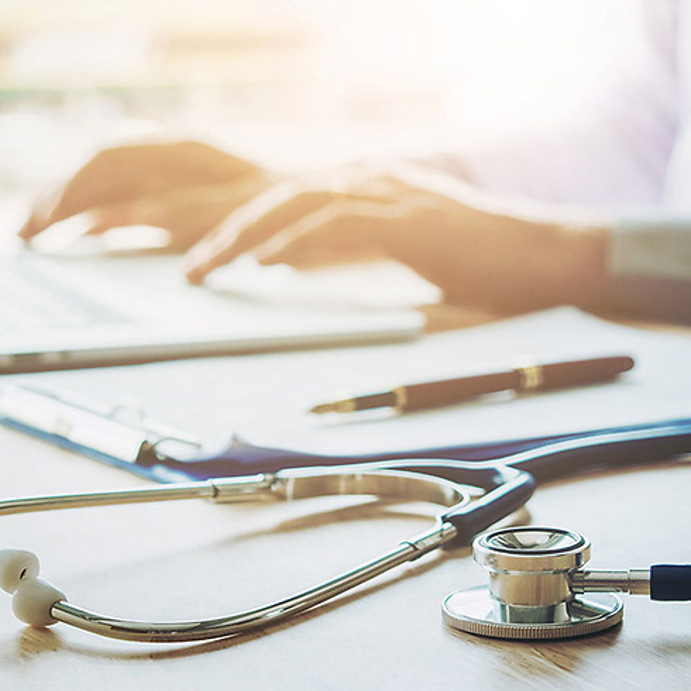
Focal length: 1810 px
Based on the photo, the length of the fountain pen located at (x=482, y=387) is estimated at 119 mm.
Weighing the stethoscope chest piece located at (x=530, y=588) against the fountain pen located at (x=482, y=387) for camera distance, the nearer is the stethoscope chest piece.
